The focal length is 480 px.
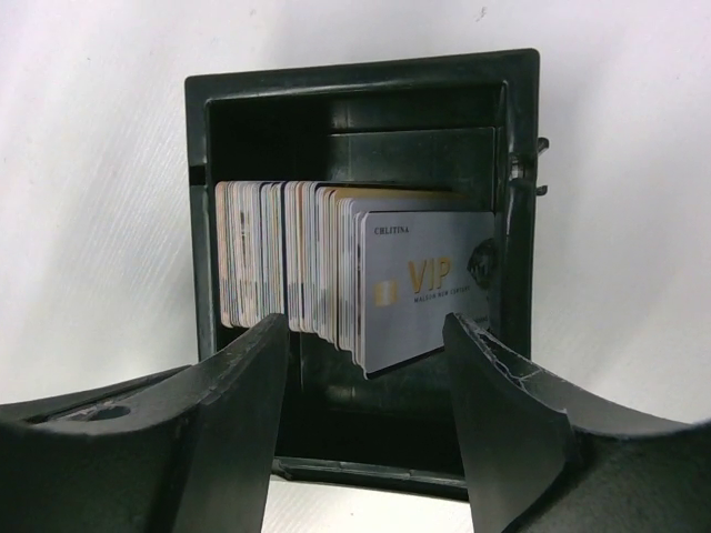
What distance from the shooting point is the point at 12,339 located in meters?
0.306

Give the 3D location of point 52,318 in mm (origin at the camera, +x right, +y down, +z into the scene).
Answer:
(-185, 32, 297)

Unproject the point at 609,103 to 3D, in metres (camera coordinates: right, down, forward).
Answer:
(0.111, -0.071, 0.206)

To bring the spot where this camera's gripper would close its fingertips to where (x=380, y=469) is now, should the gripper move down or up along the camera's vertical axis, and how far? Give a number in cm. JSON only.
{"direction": "down", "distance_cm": 7.1}

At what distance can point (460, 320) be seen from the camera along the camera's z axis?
137mm

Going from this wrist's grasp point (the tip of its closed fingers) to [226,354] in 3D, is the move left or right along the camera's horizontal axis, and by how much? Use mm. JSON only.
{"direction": "left", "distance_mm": 32}

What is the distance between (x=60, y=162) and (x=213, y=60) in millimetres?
112

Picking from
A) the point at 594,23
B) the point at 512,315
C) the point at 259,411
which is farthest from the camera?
the point at 594,23

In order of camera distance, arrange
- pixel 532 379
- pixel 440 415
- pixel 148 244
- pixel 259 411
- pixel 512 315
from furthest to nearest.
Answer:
pixel 148 244 → pixel 440 415 → pixel 512 315 → pixel 259 411 → pixel 532 379

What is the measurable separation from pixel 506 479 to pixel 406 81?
117 mm

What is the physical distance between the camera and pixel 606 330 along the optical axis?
0.218 meters

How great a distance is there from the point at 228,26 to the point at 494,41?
0.133 meters

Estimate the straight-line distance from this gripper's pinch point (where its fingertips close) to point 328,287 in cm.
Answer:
2.5

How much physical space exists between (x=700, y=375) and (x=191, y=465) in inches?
8.98

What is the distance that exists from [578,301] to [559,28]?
0.402ft

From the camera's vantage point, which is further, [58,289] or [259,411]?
[58,289]

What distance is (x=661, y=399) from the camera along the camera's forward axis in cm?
21.6

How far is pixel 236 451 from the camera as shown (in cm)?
9.4

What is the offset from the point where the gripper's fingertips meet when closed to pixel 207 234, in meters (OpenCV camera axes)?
(-0.057, -0.029, 0.026)

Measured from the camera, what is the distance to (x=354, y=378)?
0.818ft

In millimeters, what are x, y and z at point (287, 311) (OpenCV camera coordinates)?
(-24, 16, 174)

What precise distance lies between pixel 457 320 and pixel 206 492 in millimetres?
81

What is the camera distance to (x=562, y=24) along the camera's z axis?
0.679ft

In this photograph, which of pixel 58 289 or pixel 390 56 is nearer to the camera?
pixel 390 56

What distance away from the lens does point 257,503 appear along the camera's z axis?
0.111 m

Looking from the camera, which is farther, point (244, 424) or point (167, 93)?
point (167, 93)

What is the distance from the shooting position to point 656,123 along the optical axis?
203 millimetres
